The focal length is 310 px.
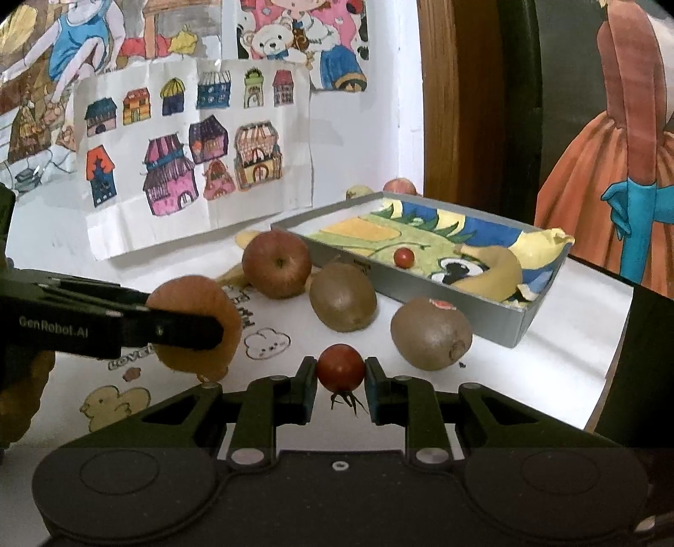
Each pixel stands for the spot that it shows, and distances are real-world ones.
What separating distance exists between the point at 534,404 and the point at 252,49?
553mm

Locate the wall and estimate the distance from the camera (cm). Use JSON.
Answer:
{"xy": [365, 133], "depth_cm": 55.3}

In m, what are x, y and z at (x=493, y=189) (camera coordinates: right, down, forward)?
(0.354, -0.236, 0.643)

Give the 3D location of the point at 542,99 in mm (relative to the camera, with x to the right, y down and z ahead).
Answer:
(444, -421, 491)

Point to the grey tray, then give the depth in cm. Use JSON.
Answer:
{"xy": [512, 326], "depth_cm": 21.8}

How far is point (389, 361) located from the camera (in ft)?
0.779

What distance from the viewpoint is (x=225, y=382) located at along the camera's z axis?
0.222 m

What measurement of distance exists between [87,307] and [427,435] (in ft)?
0.428

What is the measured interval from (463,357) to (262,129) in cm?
42.1

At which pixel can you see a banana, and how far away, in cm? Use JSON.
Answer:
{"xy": [495, 275], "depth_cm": 27.8}

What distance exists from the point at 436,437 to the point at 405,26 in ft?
2.326

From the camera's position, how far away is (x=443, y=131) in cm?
52.0

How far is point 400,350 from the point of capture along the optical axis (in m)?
0.228

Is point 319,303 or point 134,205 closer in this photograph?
point 319,303

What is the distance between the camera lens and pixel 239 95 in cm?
38.5

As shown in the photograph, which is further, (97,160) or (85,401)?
(97,160)

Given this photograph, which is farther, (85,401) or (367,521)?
(85,401)

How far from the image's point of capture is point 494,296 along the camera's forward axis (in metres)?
0.266

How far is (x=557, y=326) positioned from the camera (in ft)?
0.828

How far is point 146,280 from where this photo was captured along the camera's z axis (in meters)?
0.378

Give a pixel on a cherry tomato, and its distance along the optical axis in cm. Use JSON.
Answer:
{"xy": [404, 256], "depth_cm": 35.1}
